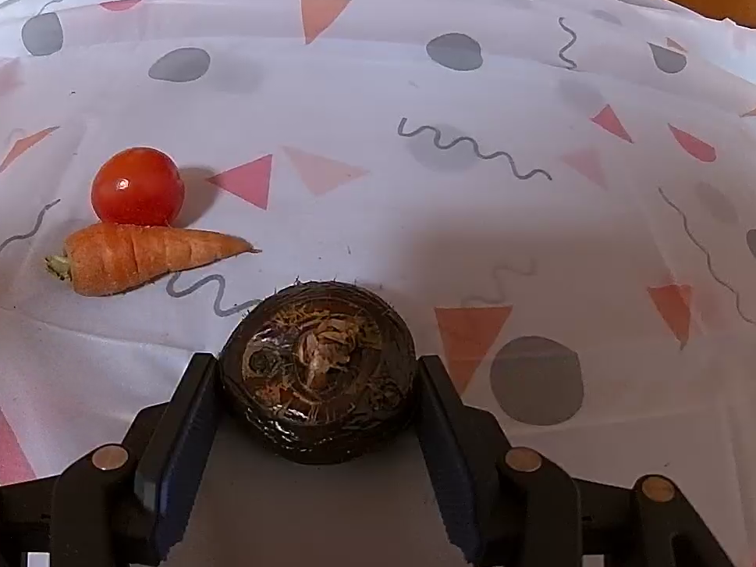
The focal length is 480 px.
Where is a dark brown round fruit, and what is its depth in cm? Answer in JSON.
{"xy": [318, 368], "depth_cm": 9.9}
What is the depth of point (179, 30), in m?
0.229
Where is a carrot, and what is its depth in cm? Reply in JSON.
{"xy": [106, 258], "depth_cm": 12.7}
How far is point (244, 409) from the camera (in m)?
0.101
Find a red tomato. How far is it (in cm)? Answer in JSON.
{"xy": [136, 188], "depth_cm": 14.0}
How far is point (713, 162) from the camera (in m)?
0.196
